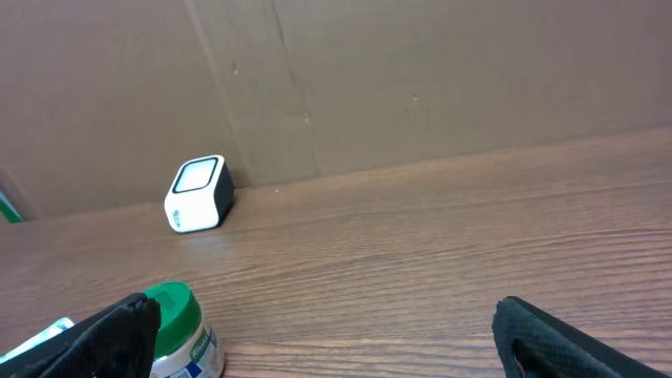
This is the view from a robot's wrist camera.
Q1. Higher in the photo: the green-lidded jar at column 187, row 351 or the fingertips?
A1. In the photo, the fingertips appear higher than the green-lidded jar at column 187, row 351.

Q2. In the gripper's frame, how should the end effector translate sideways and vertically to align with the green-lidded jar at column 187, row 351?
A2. The sideways and vertical offset from the gripper's axis to the green-lidded jar at column 187, row 351 is 11.4 cm to the left and 15.5 cm down.

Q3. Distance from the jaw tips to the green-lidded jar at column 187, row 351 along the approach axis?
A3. The fingertips would draw level with the green-lidded jar at column 187, row 351 after a forward move of 11.4 cm.

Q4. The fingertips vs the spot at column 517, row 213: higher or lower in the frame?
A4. The fingertips are lower in the frame.

